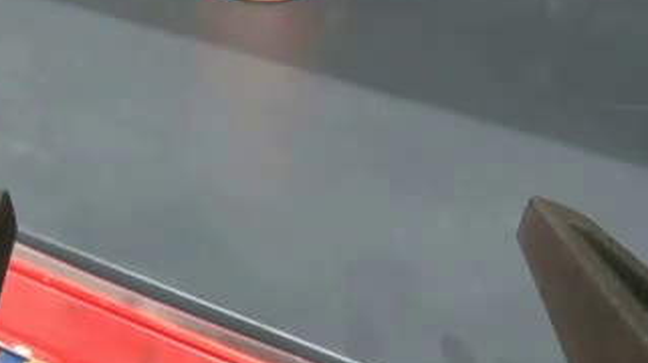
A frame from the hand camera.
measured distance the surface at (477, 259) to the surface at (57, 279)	15.0 centimetres
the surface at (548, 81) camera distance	33.0 centimetres
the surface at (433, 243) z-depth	25.0 centimetres
